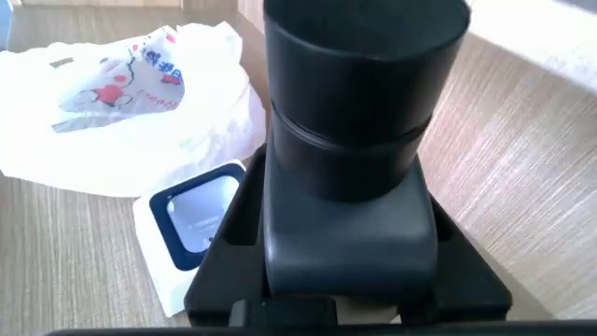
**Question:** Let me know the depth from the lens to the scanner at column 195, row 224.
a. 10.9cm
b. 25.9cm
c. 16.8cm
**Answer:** b. 25.9cm

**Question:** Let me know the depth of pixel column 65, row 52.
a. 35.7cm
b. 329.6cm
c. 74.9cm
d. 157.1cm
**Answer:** a. 35.7cm

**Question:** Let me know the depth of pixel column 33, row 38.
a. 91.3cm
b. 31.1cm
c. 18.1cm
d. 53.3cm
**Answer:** d. 53.3cm

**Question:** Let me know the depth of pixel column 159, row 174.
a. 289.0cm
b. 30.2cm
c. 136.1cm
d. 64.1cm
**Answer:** b. 30.2cm

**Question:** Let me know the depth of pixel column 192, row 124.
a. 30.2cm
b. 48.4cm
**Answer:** a. 30.2cm

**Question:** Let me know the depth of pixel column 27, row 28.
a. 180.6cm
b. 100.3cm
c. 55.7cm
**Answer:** c. 55.7cm

